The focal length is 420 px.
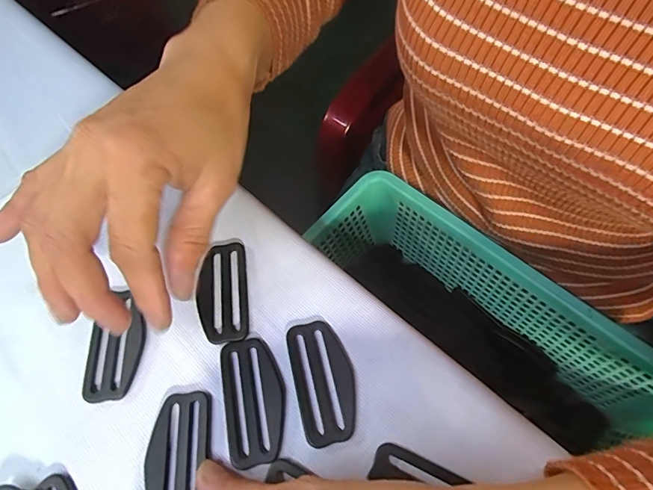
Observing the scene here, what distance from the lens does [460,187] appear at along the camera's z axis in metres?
0.319

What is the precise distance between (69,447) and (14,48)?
0.694m

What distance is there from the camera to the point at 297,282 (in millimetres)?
235

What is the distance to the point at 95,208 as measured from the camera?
16.8 centimetres

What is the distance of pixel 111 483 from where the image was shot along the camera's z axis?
0.626ft

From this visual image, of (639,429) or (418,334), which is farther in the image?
(639,429)

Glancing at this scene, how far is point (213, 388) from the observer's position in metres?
0.209

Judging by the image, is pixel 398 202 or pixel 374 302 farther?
pixel 398 202

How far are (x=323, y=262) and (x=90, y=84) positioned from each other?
84.7 cm

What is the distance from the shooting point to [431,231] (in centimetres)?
36.5

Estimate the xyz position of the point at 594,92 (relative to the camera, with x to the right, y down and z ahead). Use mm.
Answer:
(114, -65, 177)

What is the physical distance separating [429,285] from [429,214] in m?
0.091

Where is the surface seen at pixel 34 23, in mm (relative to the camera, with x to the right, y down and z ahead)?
(-475, -361, 677)

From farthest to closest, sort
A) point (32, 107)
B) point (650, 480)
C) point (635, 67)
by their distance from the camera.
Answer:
point (32, 107) → point (635, 67) → point (650, 480)

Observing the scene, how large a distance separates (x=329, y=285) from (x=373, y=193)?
0.159 m

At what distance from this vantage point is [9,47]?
0.628m

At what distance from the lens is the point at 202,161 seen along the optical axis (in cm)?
18.1

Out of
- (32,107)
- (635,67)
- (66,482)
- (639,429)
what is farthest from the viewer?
(32,107)

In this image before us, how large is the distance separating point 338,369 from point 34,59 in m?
0.788

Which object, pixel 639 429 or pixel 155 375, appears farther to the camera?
pixel 639 429

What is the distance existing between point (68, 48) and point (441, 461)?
91.6 cm

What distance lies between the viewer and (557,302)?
30.6 cm

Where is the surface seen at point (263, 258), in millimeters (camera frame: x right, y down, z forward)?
(-37, 8, 244)
